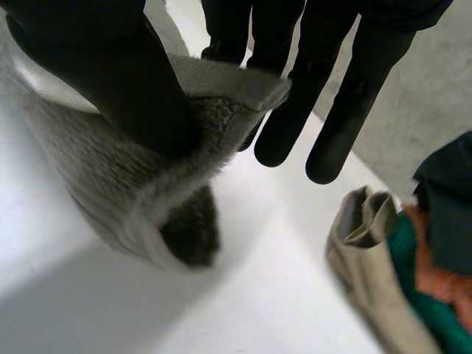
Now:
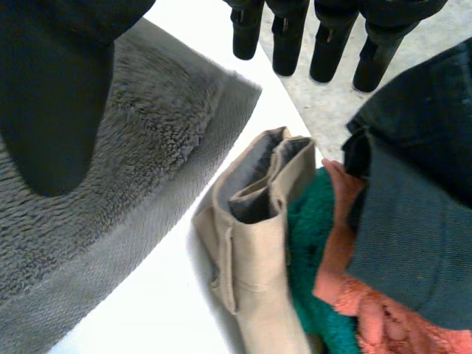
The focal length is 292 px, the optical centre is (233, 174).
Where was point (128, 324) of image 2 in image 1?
[314, 313]
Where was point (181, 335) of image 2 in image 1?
[341, 323]
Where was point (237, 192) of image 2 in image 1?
[346, 236]
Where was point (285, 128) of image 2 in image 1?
[366, 188]
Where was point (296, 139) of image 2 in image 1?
[377, 195]
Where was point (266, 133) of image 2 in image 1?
[351, 194]
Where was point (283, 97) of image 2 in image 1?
[354, 160]
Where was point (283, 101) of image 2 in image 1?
[355, 163]
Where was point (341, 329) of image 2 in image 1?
[444, 311]
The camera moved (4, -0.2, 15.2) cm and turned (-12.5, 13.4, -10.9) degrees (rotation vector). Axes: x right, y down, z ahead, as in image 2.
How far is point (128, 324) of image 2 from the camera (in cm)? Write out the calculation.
Same point in image 1: (314, 313)
Lens distortion: small
Without the rotation = (314, 313) rotated by (12.5, -13.4, 10.9) degrees = (222, 244)
Shift in x = 222 - 128 = 94 px
Pixels from centre = 222 - 233 = -11 px
Depth = (focal length * move right - pixels from centre * move ahead) / shift = (292 * 4 - (-11) * 15.2) / 94 = (1168 - (-167.2)) / 94 = 1335.2 / 94 = 14.2 cm
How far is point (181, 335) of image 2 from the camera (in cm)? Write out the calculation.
Same point in image 1: (341, 323)
Lens distortion: small
Without the rotation = (341, 323) rotated by (12.5, -13.4, 10.9) degrees = (243, 254)
Shift in y = 254 - 335 = -81 px
Pixels from centre = 254 - 174 = 80 px
Depth = (focal length * move down - pixels from centre * move ahead) / shift = (292 * (-0.2) - 80 * 15.2) / (-81) = (-58.4 - 1216) / (-81) = -1274.4 / (-81) = 15.7 cm
